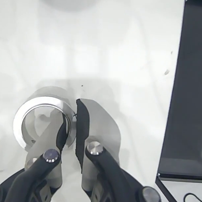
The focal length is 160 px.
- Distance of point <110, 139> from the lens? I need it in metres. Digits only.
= 0.094
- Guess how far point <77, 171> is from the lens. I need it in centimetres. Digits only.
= 14.0
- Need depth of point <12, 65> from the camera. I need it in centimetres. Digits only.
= 11.8
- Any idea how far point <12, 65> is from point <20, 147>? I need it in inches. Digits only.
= 2.8
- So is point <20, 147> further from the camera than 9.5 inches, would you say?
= No
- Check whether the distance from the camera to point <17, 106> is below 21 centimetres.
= Yes
